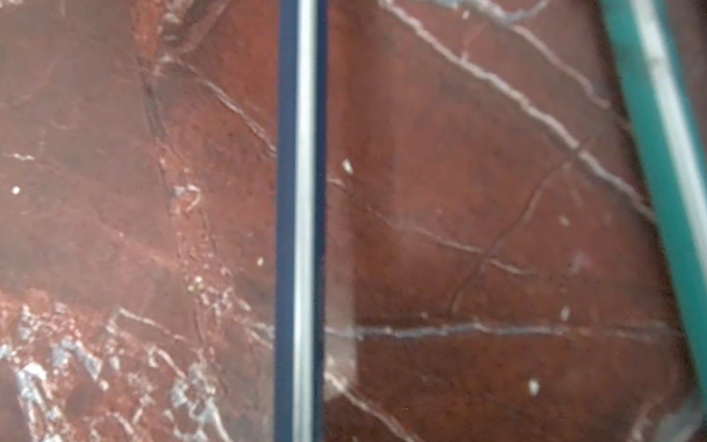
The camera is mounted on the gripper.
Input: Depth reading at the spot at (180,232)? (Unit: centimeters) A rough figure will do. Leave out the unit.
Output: 10
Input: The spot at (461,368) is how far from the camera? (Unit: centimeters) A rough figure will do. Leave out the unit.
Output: 9
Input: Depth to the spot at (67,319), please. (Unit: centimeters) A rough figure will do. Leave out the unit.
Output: 11
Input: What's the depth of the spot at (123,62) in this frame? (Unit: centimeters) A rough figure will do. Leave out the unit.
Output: 10
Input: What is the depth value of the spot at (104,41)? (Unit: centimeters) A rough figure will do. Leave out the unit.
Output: 11
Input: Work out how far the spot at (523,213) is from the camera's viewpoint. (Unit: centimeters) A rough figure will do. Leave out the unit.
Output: 9
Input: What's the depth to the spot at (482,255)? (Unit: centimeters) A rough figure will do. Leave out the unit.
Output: 9
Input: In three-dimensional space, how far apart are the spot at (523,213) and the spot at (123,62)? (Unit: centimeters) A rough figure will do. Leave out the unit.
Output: 8
